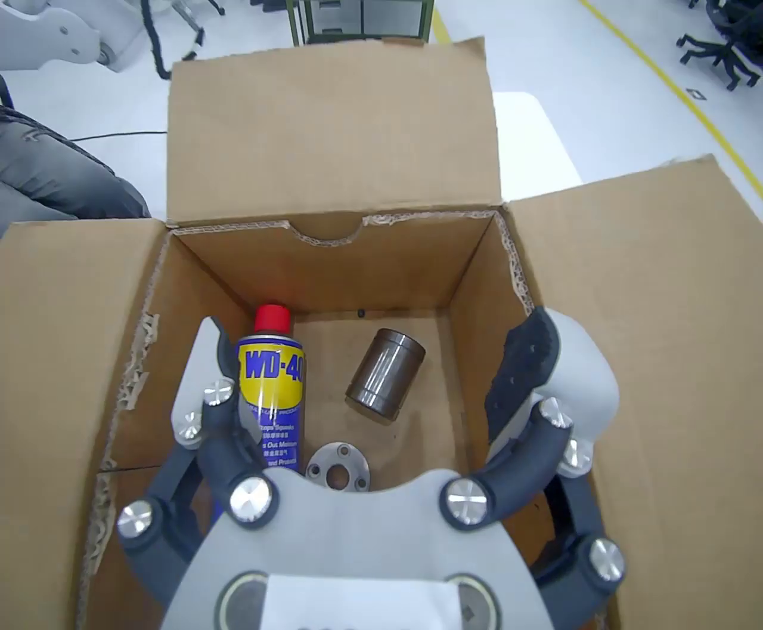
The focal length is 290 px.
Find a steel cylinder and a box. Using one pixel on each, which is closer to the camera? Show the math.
Steel cylinder: at (384, 373), depth ≈ 24.4 cm
Box: at (332, 138), depth ≈ 18.4 cm
Compare the depths: 18.4 < 24.4
Closer to the camera: box
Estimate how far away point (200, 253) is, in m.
0.212
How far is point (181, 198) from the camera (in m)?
0.187
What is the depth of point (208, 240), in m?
0.197
